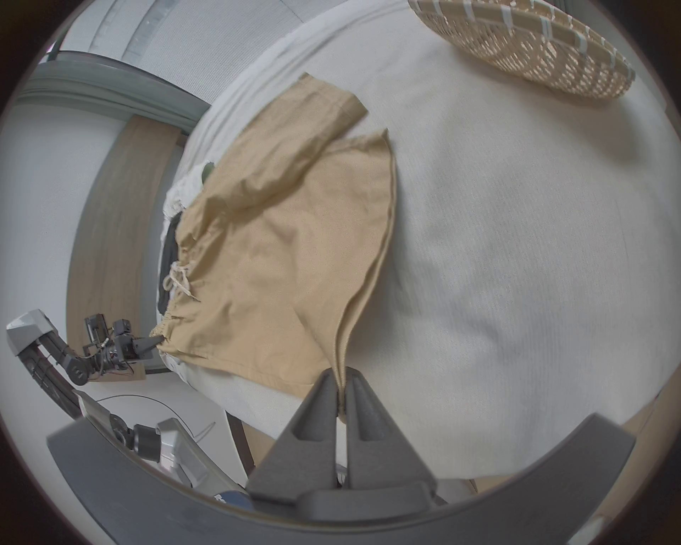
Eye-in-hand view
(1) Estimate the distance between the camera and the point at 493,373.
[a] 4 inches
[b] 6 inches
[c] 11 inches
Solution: [a] 4 inches
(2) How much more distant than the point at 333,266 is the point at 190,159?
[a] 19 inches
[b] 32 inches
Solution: [a] 19 inches
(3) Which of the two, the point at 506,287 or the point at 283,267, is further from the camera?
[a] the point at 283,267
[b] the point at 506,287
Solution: [a] the point at 283,267
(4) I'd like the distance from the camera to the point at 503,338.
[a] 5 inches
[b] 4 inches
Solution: [b] 4 inches
